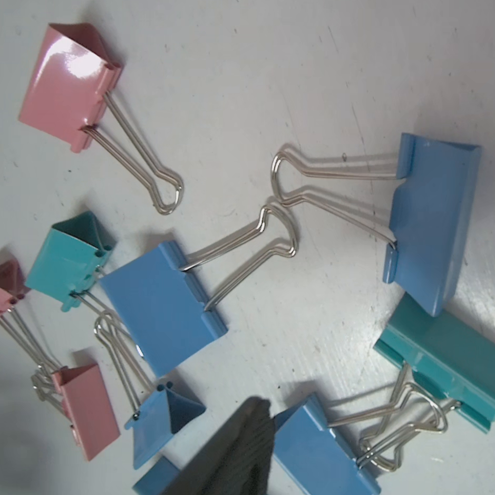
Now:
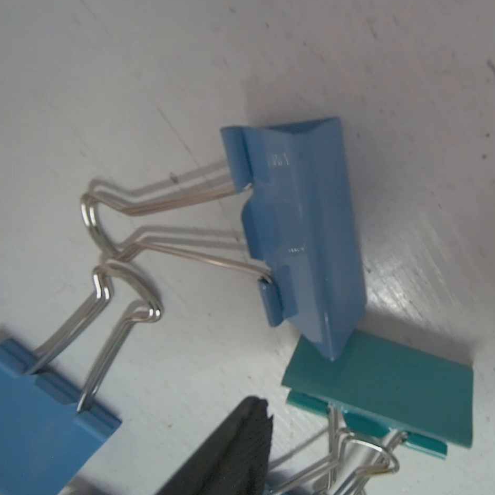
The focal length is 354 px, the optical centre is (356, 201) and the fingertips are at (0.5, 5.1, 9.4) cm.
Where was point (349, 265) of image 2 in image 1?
[459, 255]
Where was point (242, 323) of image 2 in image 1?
[353, 277]
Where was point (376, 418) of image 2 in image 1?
[441, 380]
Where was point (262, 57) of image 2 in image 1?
[438, 92]
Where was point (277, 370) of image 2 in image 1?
[367, 323]
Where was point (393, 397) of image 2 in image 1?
[464, 361]
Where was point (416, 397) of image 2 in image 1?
[481, 368]
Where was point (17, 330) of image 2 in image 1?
[181, 236]
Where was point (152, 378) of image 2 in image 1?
[266, 301]
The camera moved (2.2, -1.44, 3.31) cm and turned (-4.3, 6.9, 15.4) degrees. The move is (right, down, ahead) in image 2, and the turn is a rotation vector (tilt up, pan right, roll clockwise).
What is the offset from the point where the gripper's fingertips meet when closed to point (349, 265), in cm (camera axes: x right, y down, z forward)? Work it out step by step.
Same point in image 1: (459, 255)
Lens distortion: small
With the camera's turn undone = (459, 255) rotated by (4.3, -6.9, -15.4) degrees = (421, 205)
Disparity in x = 421 − 349 = 72 px
Pixels from centre = 421 − 356 = 65 px
Depth = (focal length × move right − pixels from centre × move ahead) / disparity = (354 × 2.2 − 65 × 3.31) / 72 = (778.8 − 215.15) / 72 = 563.65 / 72 = 7.8 cm
Right of the camera = (x − centre x) × depth / focal length = (349 − 356) × 7.8 / 354 = -0.2 cm
Down from the camera = (y − centre y) × depth / focal length = (265 − 201) × 7.8 / 354 = 1.4 cm
Offset = (right, down, depth) − fingertips = (-0.2, 1.4, 7.8) − (0.5, 5.1, 9.4) = (-0.7, -3.7, -1.6) cm
Would the fingertips close on that exact spot? no
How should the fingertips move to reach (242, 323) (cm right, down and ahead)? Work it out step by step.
Same point in image 1: (353, 277)
Lens distortion: small
With the camera's turn undone = (353, 277) rotated by (4.3, -6.9, -15.4) degrees = (328, 254)
Disparity in x = 328 − 242 = 86 px
Pixels from centre = 328 − 356 = -28 px
Depth = (focal length × move right − pixels from centre × move ahead) / disparity = (354 × 2.2 − (-28) × 3.31) / 86 = (778.8 − (-92.68)) / 86 = 871.48 / 86 = 10.1 cm
Right of the camera ≈ -3.3 cm
Down from the camera ≈ 3.3 cm
Offset = (right, down, depth) − fingertips = (-3.3, 3.3, 10.1) − (0.5, 5.1, 9.4) = (-3.8, -1.8, 0.7) cm
Would the fingertips close on that exact spot? maybe
